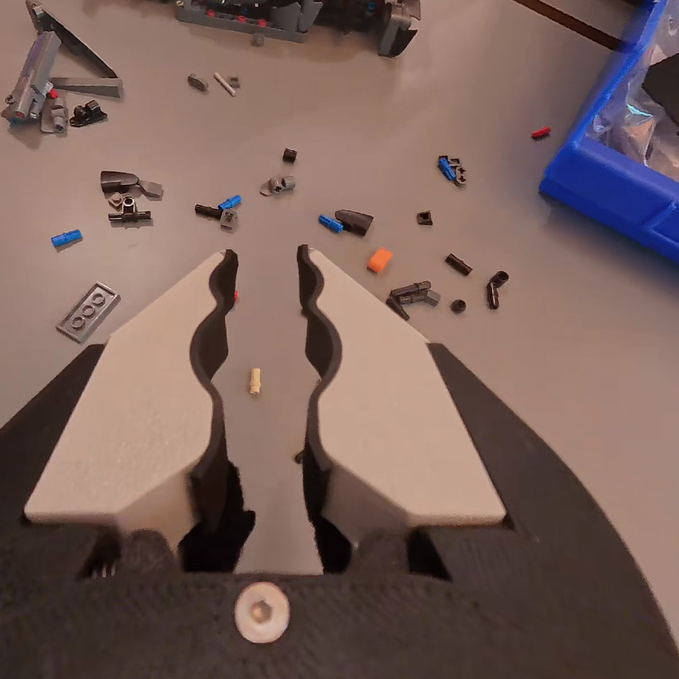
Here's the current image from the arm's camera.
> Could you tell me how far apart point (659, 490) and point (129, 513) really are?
27.5 centimetres
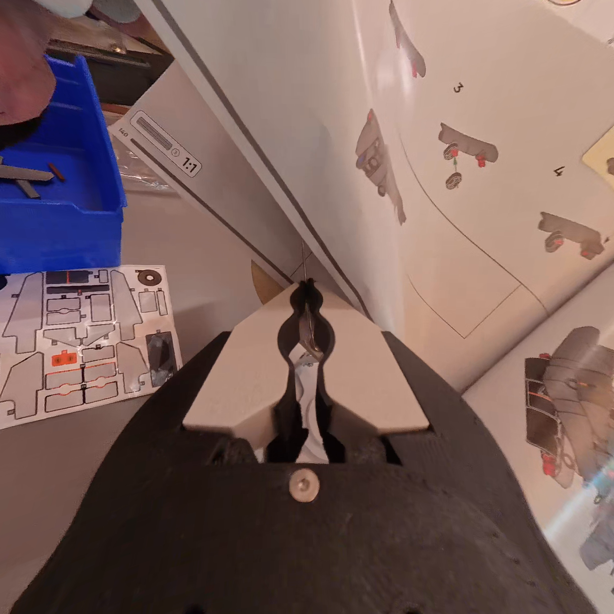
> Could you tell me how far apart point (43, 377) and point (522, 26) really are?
38.8 centimetres
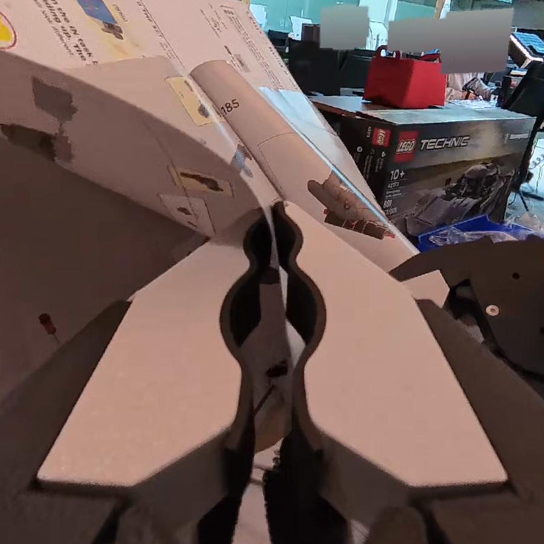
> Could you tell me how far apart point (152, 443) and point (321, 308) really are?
4.0 centimetres
